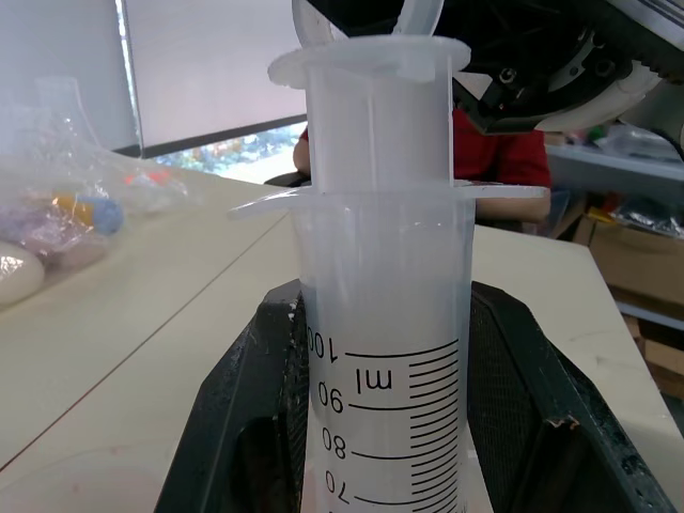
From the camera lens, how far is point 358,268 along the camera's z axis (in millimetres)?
76

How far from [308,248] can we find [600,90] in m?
0.104

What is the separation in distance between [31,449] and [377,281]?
262mm

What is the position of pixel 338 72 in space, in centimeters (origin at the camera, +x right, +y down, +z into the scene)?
(-0.1, -3.3, 7.4)

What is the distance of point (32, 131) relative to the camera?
0.422 meters

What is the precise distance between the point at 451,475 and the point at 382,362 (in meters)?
0.032

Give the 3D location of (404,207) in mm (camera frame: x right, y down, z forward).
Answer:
(11, -9, 73)

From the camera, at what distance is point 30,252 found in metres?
0.310

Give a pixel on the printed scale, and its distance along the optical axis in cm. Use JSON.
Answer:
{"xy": [381, 363], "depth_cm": 7.8}

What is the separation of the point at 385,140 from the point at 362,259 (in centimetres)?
2.1

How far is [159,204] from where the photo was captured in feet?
1.558

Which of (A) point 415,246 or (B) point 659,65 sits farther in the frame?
(B) point 659,65

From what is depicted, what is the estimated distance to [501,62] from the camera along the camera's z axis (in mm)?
119

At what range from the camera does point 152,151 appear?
35.50 inches

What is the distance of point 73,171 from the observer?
16.17 inches

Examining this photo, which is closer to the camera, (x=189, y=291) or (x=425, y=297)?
(x=425, y=297)

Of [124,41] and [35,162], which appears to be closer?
[35,162]

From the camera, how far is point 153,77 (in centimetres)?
87.8
